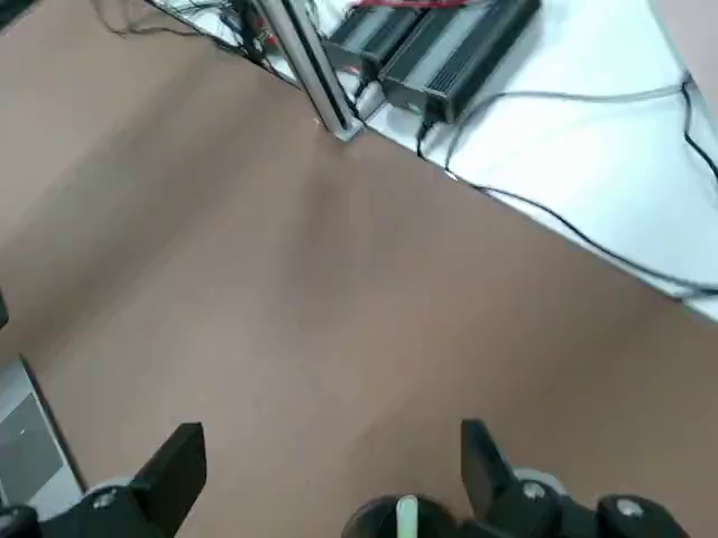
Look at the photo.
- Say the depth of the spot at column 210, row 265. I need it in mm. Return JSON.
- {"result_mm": 626}
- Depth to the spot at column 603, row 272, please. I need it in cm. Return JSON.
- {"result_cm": 45.7}
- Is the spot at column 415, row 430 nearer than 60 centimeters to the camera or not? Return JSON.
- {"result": true}
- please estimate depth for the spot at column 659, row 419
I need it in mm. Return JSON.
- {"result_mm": 388}
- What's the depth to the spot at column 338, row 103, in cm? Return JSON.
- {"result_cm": 61.0}
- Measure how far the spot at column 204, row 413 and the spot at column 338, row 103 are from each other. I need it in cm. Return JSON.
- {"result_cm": 44.7}
